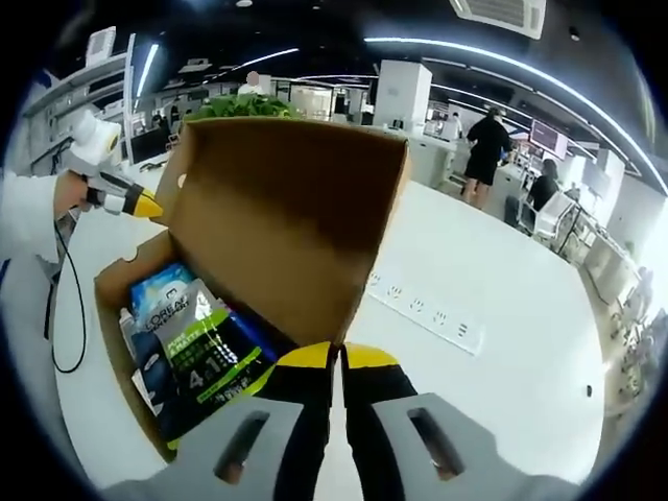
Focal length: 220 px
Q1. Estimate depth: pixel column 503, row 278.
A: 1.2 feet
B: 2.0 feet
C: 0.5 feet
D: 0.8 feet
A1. A

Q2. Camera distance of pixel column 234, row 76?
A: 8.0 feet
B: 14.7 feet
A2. B

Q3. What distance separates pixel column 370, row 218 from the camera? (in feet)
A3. 0.5 feet

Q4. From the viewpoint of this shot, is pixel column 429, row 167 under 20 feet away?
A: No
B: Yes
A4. B

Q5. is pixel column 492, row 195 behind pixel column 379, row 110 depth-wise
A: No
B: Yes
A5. A

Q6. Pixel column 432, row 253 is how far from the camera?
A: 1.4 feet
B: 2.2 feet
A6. A

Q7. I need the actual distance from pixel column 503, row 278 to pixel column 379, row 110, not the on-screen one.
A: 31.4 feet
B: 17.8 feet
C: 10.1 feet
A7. B

